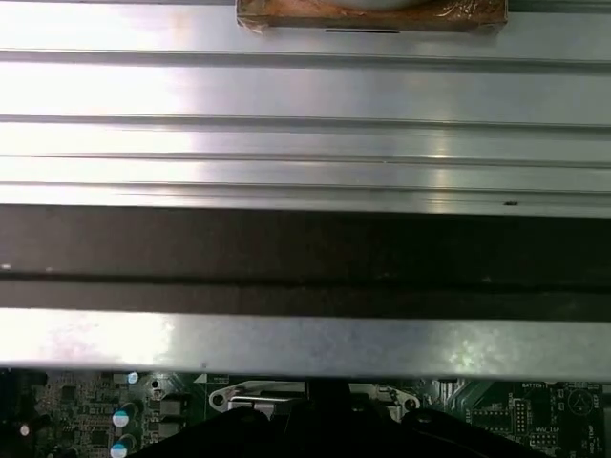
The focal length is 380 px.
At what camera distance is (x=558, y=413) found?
0.606 ft

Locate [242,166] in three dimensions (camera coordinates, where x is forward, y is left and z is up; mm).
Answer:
(227, 37, 40)

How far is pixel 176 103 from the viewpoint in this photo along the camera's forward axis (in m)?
0.23

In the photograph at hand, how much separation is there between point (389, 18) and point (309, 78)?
0.06 meters

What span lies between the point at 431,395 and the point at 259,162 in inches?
6.18

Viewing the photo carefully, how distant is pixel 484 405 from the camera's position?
0.607ft

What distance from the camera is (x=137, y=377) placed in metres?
0.18

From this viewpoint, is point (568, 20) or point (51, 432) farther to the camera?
point (568, 20)

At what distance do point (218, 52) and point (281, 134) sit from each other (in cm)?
6.1

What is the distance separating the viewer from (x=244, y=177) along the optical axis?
22.6cm

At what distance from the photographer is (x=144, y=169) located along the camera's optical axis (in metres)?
0.23

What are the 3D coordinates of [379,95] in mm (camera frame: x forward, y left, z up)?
(226, -45, 82)

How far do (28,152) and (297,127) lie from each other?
0.16m

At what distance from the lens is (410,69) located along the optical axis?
22.6cm

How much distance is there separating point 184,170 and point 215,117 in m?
0.04

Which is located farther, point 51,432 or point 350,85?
point 350,85

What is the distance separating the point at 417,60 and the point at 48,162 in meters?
0.23

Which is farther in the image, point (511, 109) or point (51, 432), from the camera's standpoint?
point (511, 109)

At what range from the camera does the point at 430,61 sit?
0.742 feet

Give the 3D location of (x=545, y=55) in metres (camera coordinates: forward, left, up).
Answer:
(0.226, -0.146, 0.107)

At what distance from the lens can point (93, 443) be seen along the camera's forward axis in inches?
7.19
